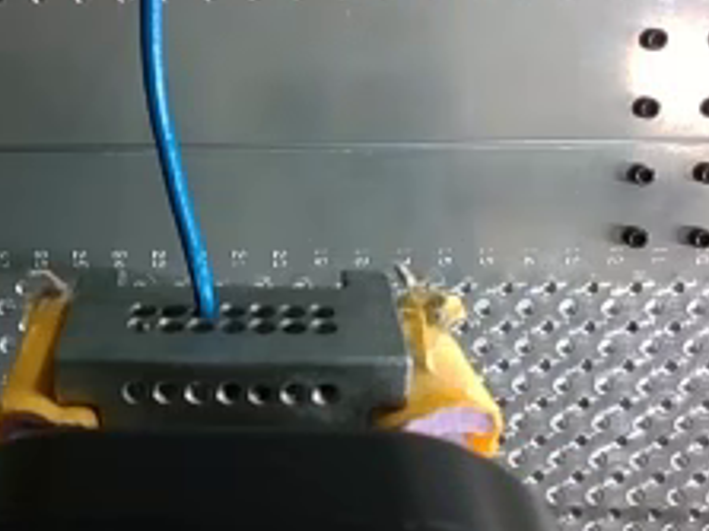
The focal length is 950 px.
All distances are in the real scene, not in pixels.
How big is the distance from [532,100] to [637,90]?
0.048 metres

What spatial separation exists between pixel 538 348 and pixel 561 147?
0.101 m

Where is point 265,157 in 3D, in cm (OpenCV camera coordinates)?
(-4.4, -5.3, 46.8)

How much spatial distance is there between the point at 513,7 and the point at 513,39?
0.014 meters

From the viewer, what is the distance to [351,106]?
465mm

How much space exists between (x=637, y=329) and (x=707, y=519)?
115 mm

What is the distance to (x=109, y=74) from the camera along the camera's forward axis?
454 millimetres

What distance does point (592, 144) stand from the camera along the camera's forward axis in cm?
47.5

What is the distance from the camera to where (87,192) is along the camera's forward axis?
1.535 ft

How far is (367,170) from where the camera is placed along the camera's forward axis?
472mm

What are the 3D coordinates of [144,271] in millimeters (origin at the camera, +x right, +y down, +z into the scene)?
(-107, 3, 480)

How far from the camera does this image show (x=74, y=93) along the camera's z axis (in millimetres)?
455

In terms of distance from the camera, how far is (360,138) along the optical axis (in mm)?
469

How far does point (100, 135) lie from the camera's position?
0.461 m

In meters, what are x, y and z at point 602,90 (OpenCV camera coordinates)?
(0.114, -0.081, 0.468)

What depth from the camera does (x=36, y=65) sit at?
0.449m

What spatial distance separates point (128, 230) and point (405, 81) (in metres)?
0.154

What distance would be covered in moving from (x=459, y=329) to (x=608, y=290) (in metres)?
0.075
